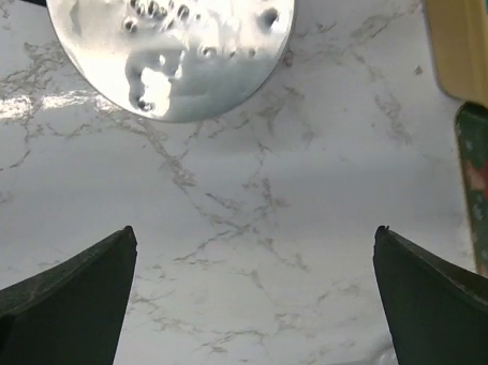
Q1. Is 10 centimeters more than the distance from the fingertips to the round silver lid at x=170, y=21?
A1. yep

